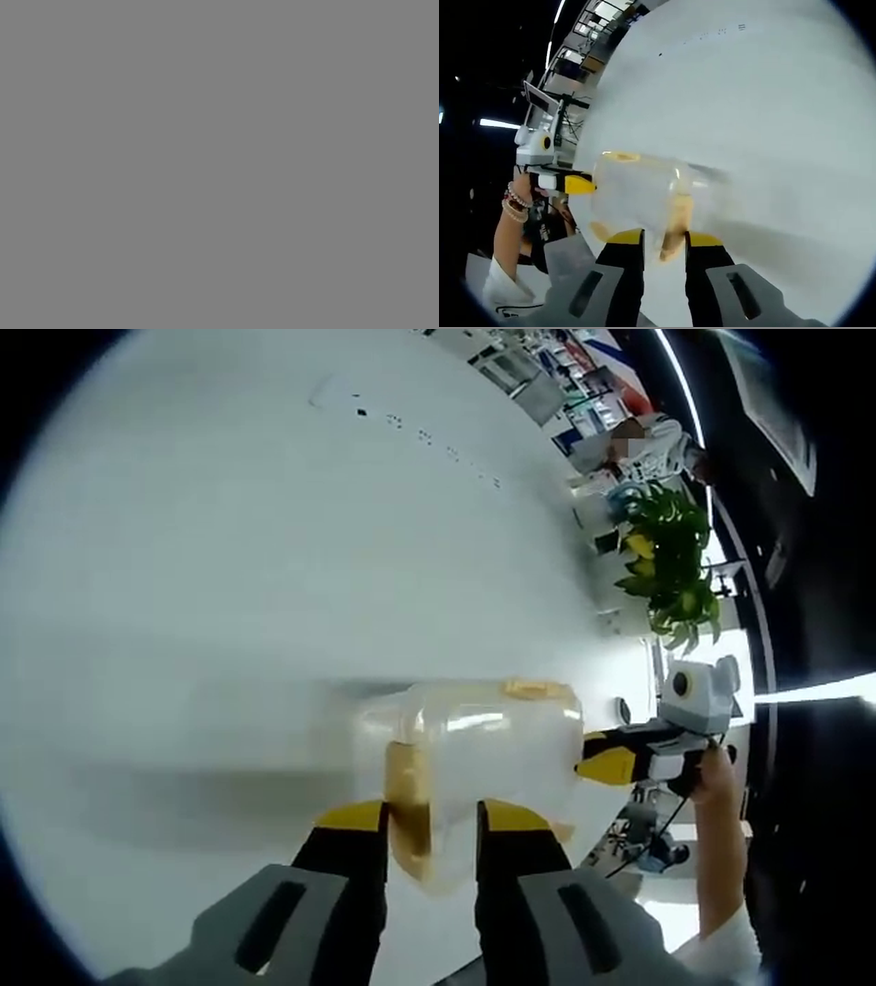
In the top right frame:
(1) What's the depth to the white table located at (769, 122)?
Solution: About 12.6 centimeters
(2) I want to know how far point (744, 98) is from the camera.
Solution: About 15.1 centimeters
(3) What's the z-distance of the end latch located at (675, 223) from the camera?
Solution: About 11.3 centimeters
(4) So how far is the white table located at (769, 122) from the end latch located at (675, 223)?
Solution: About 14.7 centimeters
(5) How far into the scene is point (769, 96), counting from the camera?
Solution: About 12.7 centimeters
